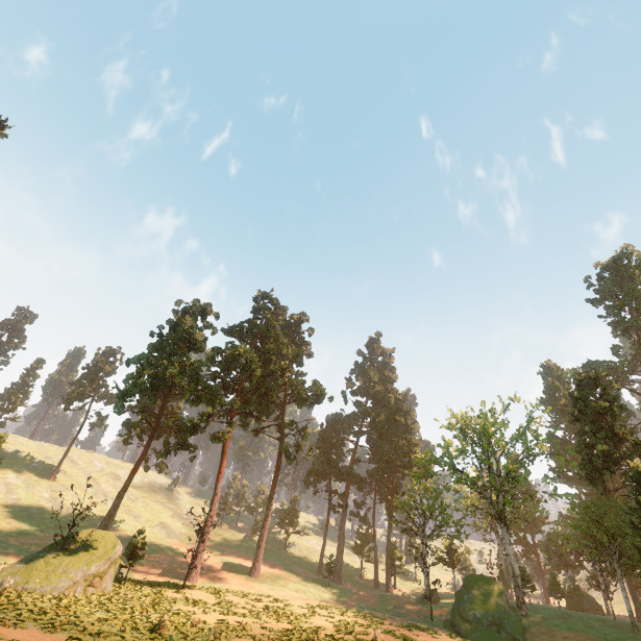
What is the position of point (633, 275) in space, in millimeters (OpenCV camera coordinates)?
(55342, -7707, 58747)

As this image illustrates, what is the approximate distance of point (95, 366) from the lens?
63.1m

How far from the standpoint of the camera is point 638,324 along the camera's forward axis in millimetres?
49156

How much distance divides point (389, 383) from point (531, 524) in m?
34.9

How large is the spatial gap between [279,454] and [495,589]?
27507 millimetres

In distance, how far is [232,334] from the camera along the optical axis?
1906 inches

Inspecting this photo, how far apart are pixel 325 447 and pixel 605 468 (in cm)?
4047

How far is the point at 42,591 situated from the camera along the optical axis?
19114 mm

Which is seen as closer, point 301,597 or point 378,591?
point 301,597

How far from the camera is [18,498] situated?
45861mm

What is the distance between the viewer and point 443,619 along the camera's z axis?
34770 millimetres

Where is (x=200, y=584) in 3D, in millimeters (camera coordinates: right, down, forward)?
(-11579, 25594, 31857)

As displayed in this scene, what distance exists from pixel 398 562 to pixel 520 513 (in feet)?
109

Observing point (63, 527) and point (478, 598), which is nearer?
point (478, 598)

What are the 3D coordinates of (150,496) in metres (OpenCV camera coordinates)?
(-33.97, 35.47, 66.33)

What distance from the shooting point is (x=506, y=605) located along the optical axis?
1227 inches

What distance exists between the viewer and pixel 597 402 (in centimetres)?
3577

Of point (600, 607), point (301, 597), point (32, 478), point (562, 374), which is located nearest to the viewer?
point (301, 597)

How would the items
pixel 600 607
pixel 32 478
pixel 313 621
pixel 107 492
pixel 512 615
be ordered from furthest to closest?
pixel 107 492 → pixel 32 478 → pixel 600 607 → pixel 512 615 → pixel 313 621

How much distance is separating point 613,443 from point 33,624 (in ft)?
153

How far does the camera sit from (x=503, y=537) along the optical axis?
1457 inches

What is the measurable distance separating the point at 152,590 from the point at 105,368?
4798 cm

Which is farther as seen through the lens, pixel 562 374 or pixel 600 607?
pixel 562 374
